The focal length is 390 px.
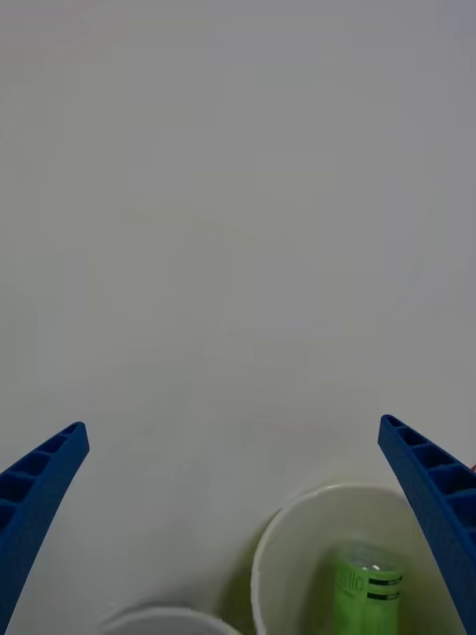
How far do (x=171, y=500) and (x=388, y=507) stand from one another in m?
0.233

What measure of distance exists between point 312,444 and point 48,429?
0.251m

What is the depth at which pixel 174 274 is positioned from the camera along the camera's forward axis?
0.958 feet

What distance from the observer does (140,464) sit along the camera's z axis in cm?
29.8

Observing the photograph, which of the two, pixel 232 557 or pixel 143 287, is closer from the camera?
pixel 143 287

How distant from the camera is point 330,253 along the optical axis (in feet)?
1.152

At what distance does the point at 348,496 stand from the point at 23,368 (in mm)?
340

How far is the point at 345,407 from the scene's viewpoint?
40.8 centimetres

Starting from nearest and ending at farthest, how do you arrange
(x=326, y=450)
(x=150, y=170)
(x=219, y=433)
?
1. (x=150, y=170)
2. (x=219, y=433)
3. (x=326, y=450)

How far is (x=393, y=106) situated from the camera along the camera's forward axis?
1.184ft

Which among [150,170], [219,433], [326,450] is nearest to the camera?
[150,170]

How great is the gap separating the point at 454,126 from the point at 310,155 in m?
0.181

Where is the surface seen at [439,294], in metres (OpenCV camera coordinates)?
(0.230, -0.029, 0.438)

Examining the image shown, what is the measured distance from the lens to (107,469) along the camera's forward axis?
0.943ft

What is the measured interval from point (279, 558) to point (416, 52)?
1.637ft

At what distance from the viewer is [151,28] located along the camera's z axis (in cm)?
26.9

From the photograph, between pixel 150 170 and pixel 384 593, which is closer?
pixel 150 170

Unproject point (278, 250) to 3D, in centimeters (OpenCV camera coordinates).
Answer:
(3.5, -5.8, 32.8)

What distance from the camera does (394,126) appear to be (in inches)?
14.34

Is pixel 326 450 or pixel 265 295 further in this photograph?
pixel 326 450

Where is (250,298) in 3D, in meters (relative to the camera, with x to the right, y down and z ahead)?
(0.011, -0.018, 0.322)

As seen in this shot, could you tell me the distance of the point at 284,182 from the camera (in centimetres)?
32.4

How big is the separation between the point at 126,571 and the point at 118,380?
16.3 cm
